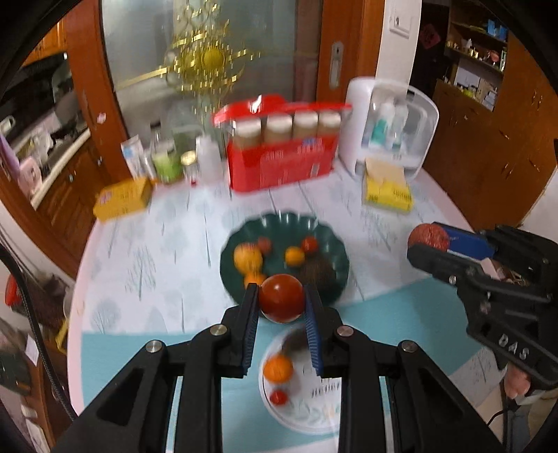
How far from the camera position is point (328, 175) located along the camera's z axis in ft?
1.94

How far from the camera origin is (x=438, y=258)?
106mm

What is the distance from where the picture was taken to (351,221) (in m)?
0.49

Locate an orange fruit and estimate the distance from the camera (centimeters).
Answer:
(277, 368), 26.8 centimeters

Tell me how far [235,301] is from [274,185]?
12.52 inches

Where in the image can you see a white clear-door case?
(391, 132)

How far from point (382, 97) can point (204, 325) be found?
71.6 cm

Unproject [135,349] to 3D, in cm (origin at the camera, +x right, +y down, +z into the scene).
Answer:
(-26.7, 21.3, 29.5)

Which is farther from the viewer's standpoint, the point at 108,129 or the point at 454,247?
the point at 108,129

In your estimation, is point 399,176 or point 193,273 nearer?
point 193,273

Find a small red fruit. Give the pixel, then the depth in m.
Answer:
[278,397], 0.252 m

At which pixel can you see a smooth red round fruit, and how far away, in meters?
(281, 297), 0.108 meters

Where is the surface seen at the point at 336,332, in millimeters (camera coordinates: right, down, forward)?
(24, 40, 81)

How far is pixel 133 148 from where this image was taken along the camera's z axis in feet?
1.63

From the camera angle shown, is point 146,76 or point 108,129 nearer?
point 146,76

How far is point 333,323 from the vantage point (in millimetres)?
90

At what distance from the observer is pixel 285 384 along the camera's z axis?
0.924 ft

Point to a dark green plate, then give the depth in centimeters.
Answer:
(335, 244), 42.1 centimeters

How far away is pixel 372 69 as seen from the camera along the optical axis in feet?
1.53

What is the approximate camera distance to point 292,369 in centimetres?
27.6

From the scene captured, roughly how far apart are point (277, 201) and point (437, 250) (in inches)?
17.20

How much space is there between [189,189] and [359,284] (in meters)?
0.49

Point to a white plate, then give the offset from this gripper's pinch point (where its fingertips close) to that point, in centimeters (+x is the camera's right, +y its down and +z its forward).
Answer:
(307,415), offset (4.7, 24.7, 11.7)
